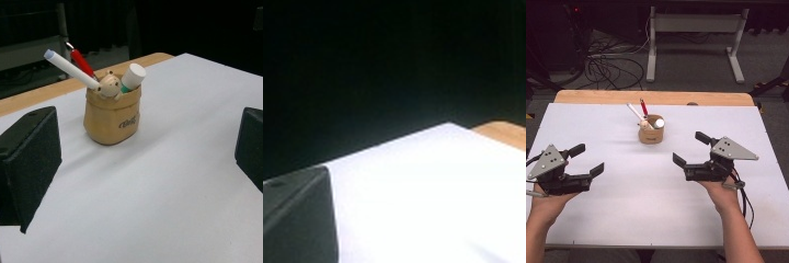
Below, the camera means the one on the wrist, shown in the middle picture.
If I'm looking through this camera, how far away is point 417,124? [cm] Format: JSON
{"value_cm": 145.2}
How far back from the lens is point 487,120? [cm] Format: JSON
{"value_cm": 158.0}
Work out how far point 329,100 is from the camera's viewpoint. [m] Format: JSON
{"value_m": 1.306}
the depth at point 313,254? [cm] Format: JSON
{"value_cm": 7.7}
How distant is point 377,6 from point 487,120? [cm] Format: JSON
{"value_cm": 56.6}
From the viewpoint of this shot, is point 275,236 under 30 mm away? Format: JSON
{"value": false}
